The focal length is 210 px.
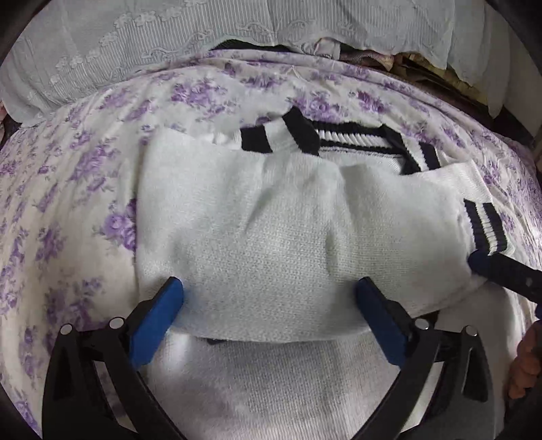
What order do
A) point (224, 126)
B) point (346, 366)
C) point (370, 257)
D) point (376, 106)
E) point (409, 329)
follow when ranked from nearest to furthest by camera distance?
point (409, 329) → point (346, 366) → point (370, 257) → point (224, 126) → point (376, 106)

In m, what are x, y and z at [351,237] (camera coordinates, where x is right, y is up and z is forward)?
(0.047, -0.009, 0.113)

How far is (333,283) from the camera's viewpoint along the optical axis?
10.3 cm

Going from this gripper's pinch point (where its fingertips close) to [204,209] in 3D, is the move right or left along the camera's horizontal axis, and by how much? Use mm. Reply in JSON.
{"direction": "left", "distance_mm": 39}

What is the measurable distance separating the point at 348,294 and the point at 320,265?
0.022 m

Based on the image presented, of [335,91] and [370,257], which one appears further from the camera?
[335,91]

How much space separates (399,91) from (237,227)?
0.349 metres

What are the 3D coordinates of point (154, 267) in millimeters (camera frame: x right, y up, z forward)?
(-65, -26, 104)

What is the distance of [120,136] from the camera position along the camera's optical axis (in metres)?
0.173

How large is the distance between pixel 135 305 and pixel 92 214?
0.084 m

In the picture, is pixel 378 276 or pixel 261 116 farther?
pixel 261 116

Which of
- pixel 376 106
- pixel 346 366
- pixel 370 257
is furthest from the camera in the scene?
pixel 376 106

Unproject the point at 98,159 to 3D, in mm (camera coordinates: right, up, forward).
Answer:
(-175, 65, 154)

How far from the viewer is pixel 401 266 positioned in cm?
10.5

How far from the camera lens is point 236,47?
0.337 metres

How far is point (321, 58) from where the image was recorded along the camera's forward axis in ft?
0.855

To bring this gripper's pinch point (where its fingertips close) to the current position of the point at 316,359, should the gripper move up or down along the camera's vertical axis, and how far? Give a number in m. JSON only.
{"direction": "down", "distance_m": 0.036}

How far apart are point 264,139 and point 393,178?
4.64 inches

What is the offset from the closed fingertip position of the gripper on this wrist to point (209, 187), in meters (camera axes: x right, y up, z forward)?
(-0.040, 0.058, 0.005)

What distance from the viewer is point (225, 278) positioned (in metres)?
0.104

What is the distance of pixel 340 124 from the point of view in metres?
0.212

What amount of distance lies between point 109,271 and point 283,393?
12.1 centimetres

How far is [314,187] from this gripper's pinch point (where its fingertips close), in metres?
0.066

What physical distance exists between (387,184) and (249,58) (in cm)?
31.7

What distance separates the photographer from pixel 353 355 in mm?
88

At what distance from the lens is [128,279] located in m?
0.100

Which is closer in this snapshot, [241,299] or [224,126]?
[241,299]
